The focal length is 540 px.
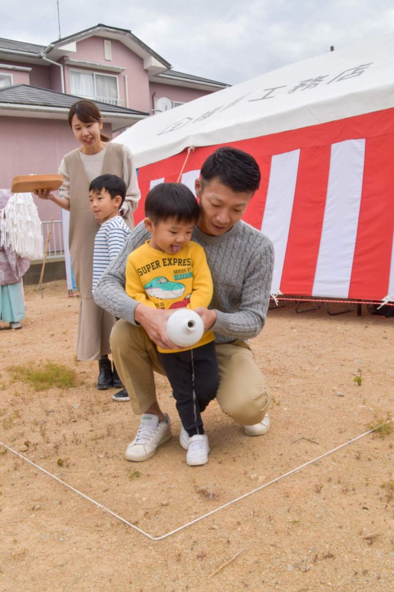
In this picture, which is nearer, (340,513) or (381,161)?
(340,513)

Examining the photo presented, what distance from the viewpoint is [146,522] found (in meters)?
1.69

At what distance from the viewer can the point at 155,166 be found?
638 cm

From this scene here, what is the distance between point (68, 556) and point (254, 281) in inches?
44.4

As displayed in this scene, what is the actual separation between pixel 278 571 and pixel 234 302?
40.9 inches

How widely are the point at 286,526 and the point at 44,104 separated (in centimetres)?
1024

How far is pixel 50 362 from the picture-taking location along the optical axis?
3.83 m

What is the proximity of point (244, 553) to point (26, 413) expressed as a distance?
162cm

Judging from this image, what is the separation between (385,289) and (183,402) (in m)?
2.89

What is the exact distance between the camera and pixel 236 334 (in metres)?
2.00

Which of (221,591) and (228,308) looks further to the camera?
(228,308)

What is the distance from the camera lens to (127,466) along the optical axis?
2.09m

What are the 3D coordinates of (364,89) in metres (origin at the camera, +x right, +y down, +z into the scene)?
(1.39, -1.72, 4.50)

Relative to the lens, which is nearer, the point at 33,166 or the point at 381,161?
the point at 381,161

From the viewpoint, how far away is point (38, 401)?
2.95 metres

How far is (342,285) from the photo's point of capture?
466 centimetres

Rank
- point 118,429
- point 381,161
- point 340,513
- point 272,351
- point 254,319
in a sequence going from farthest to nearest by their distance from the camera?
1. point 381,161
2. point 272,351
3. point 118,429
4. point 254,319
5. point 340,513

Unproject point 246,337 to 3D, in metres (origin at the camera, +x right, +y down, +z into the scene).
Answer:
(0.19, 0.15, 2.04)

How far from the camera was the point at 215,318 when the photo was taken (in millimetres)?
1909

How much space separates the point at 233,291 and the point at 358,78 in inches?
138

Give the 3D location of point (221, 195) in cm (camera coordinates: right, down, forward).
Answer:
(8, -35, 186)

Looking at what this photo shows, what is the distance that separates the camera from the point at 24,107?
10102mm

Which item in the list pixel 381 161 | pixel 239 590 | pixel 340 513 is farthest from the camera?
pixel 381 161
